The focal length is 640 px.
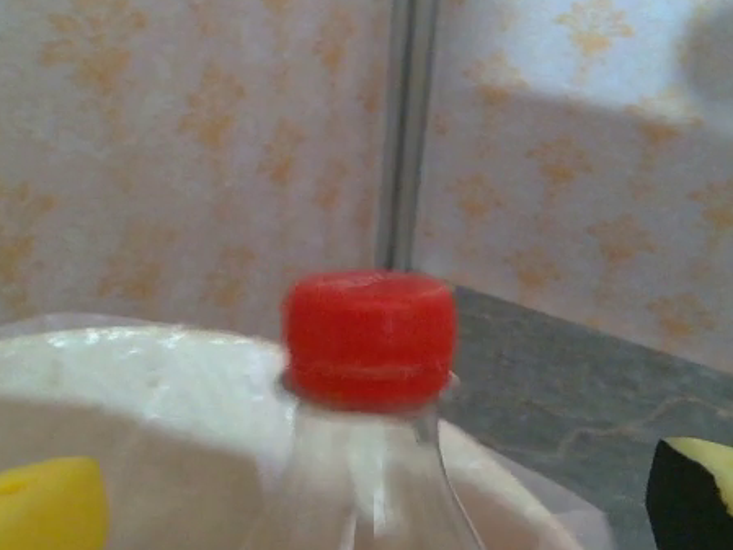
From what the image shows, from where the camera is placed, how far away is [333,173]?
21.13 inches

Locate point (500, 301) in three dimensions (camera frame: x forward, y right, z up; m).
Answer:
(0.671, 0.139, -0.026)

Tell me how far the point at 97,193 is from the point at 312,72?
0.201 m

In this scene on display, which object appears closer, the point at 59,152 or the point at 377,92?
the point at 59,152

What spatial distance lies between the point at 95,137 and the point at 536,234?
0.449m

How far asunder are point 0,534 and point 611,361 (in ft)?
1.977

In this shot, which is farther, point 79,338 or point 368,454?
point 79,338

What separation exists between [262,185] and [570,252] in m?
0.330

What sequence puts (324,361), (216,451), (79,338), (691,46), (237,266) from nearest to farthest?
(324,361) < (79,338) < (216,451) < (237,266) < (691,46)

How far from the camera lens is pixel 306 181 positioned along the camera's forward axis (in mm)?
495

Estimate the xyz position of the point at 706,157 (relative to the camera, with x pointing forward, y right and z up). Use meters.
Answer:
(0.519, 0.279, 0.097)

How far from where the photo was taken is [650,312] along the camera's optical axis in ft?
2.034

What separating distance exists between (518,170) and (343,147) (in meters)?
0.176

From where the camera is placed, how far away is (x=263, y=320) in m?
0.508

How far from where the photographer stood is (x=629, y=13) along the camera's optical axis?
0.485 m

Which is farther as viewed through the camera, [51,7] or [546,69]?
[546,69]

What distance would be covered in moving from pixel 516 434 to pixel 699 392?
0.598 feet

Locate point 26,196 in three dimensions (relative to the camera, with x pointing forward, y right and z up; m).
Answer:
(0.268, -0.143, 0.033)

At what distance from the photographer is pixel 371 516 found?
0.372ft

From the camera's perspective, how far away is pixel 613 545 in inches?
18.40

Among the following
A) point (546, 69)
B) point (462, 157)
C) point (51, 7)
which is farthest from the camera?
point (462, 157)

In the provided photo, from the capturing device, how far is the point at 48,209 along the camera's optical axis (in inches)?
11.03

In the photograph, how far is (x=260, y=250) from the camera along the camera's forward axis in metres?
0.466
